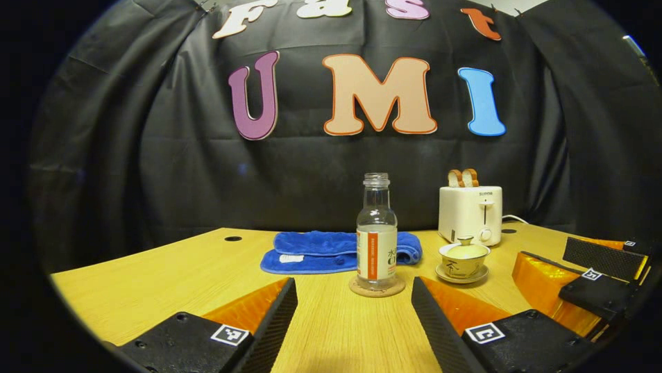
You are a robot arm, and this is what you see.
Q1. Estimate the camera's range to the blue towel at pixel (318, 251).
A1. ~48.1 cm

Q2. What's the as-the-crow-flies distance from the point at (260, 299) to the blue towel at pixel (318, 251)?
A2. ~37.9 cm

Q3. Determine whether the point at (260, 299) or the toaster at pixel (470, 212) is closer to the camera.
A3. the point at (260, 299)

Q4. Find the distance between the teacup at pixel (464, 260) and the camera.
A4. ~27.2 cm

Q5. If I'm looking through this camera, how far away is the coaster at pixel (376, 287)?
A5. ~30.4 cm

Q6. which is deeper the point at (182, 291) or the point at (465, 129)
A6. the point at (465, 129)

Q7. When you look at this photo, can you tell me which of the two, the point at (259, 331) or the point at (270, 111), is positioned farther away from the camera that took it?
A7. the point at (270, 111)

